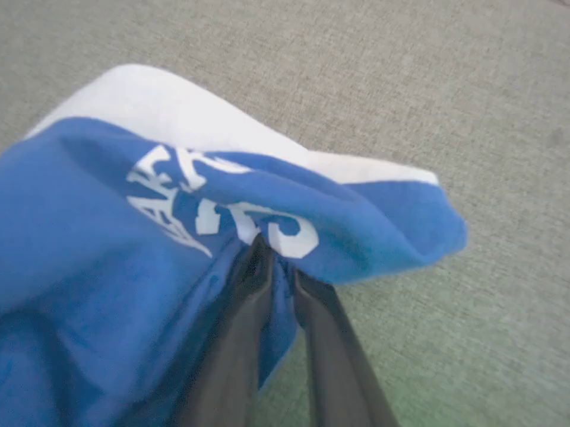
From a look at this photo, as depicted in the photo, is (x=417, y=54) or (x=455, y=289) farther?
(x=417, y=54)

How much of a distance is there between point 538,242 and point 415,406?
0.066 meters

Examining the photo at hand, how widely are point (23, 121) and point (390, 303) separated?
16.2 cm

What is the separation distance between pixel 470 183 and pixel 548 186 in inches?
1.07

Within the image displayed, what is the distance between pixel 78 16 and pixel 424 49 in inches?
6.42

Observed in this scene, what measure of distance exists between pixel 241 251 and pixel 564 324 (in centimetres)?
10.2

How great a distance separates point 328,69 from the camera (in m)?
0.121

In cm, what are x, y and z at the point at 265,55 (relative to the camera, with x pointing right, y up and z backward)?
(-0.8, 6.7, -12.3)

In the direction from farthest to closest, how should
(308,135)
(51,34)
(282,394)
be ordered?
(51,34) > (308,135) > (282,394)

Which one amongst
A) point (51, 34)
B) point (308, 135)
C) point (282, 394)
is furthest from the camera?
point (51, 34)

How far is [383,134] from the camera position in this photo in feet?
0.363

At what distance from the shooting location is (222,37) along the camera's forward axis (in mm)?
127

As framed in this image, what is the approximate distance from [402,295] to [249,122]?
0.081 m

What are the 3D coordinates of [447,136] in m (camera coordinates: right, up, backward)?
(0.060, 0.028, -0.110)

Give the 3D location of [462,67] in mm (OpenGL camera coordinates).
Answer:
(72, 60, -120)

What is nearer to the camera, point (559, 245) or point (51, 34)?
point (559, 245)

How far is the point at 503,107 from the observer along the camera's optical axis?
0.374ft

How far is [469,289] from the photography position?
9.4 cm

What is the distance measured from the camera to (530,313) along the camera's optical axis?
0.092 m

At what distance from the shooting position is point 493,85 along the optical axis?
0.118 meters

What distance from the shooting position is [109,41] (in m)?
0.129

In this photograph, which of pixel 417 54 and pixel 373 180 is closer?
pixel 373 180

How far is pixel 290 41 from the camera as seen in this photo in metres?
0.126
